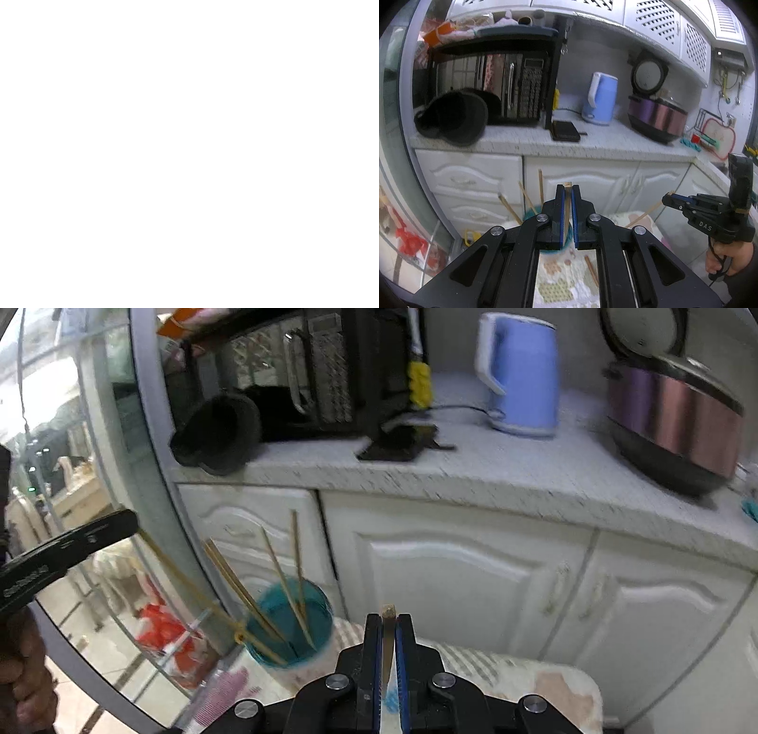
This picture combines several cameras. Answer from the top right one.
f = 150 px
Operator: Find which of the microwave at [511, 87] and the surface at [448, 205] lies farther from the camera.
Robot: The surface at [448, 205]
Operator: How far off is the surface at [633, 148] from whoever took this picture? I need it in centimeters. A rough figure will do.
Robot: 49 centimeters
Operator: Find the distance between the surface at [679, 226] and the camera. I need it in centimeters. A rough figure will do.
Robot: 64 centimeters
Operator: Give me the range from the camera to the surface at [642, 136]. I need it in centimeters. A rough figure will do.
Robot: 65 centimeters
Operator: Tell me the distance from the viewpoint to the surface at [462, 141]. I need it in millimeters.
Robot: 340 millimeters
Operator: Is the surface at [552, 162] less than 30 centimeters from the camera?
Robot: Nope
